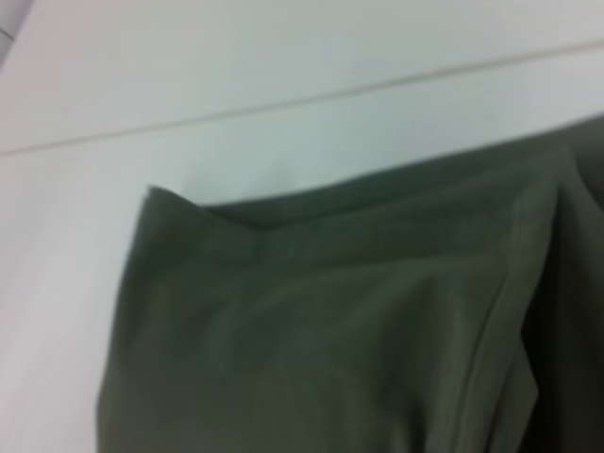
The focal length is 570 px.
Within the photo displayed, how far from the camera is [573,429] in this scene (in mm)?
217

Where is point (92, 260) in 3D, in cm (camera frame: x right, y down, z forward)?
(-15.9, 2.4, 42.3)

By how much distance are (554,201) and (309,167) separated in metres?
0.145

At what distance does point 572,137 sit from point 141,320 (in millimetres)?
258

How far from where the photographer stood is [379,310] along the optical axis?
27.7 centimetres

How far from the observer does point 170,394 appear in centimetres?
32.2

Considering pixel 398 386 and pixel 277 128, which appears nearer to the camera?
pixel 398 386

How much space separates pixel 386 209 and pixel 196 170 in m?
0.162

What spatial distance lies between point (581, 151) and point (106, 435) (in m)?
0.288

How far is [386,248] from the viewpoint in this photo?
29.3 centimetres

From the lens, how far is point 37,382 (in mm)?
396

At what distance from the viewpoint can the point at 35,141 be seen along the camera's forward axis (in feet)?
1.836

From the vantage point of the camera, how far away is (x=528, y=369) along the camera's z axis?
0.235 metres

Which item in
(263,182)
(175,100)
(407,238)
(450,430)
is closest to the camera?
(450,430)

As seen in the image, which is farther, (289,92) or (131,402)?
(289,92)

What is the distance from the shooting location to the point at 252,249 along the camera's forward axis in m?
0.342

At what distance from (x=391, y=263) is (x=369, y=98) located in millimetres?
113

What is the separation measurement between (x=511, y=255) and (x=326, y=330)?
97 mm

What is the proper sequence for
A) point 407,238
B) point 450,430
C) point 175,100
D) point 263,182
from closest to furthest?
point 450,430, point 407,238, point 263,182, point 175,100

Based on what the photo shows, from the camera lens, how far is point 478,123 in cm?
29.7

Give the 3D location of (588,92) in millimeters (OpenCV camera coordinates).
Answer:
(132, -64, 272)

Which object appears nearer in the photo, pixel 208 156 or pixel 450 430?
pixel 450 430

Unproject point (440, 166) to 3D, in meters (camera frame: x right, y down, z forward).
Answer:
(0.069, -0.032, 0.297)
